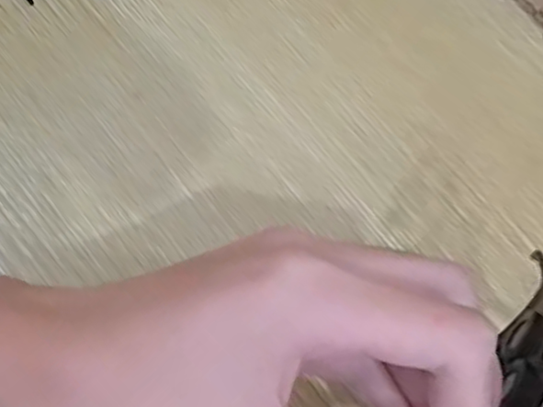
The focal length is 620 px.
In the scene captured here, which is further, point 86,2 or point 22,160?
point 86,2

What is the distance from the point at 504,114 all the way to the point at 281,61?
3.78 inches

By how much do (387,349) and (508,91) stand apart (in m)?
0.18

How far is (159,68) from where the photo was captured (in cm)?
26.1

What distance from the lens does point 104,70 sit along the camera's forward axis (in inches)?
10.09

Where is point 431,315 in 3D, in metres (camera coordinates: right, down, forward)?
(0.035, 0.026, 0.158)

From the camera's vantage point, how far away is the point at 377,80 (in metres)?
0.29

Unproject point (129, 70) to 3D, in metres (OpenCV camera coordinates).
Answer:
(-0.060, -0.057, 0.259)

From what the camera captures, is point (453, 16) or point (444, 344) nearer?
point (444, 344)

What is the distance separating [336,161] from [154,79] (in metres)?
0.08

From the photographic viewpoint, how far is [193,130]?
257 millimetres

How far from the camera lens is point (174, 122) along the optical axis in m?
0.26

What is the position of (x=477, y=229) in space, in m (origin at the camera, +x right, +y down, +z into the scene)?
(0.078, 0.011, 0.279)

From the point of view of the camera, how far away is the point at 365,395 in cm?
20.1

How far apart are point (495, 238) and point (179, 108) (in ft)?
0.45

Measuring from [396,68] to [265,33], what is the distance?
58 mm

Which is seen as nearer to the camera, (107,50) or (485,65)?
(107,50)

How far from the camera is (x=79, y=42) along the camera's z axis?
0.850ft

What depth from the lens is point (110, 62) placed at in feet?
0.85

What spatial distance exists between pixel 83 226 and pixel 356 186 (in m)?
0.11

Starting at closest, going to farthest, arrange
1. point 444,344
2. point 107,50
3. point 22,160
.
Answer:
point 444,344
point 22,160
point 107,50

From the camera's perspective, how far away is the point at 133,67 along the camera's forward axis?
0.852ft

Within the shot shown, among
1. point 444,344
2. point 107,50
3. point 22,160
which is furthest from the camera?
point 107,50
